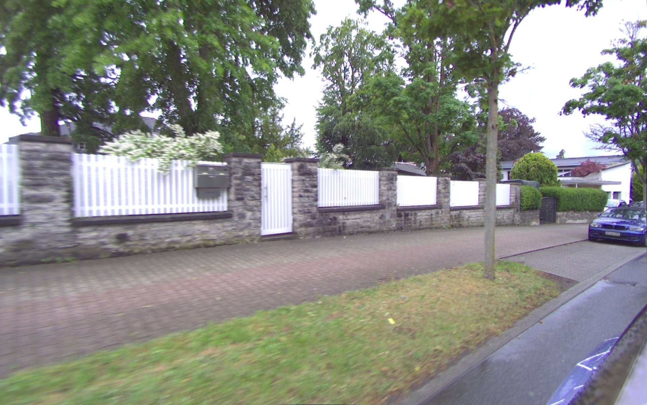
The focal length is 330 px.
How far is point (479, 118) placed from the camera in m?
19.6

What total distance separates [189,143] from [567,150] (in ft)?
239

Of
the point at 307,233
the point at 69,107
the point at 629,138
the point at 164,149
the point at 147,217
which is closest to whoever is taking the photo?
the point at 147,217

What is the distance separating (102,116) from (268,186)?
18.1 metres

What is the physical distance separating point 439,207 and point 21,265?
474 inches

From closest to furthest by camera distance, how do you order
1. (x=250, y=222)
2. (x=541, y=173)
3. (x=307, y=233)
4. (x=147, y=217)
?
(x=147, y=217)
(x=250, y=222)
(x=307, y=233)
(x=541, y=173)

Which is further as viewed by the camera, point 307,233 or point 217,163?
point 307,233

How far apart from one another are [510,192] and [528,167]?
1438cm

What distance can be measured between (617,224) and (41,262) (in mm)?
16909

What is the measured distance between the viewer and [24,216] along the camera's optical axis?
16.7 ft

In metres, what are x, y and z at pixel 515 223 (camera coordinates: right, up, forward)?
(10.07, -1.26, 17.19)

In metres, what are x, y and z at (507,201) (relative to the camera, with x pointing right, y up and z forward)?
(9.66, -0.14, 17.15)

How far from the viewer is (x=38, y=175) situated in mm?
5222

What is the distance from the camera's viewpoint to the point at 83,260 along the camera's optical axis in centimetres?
546

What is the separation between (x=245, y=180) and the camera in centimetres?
759

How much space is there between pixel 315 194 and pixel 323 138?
25.5 metres

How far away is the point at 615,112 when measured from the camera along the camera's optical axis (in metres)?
14.8

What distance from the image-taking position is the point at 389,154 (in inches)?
1212

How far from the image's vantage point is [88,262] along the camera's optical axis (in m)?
5.39

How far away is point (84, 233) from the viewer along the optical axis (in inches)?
220

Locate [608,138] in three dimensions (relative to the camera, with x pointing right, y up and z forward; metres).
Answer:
(13.18, 2.63, 15.22)

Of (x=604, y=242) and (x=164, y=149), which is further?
(x=604, y=242)

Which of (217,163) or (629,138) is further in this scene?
(629,138)
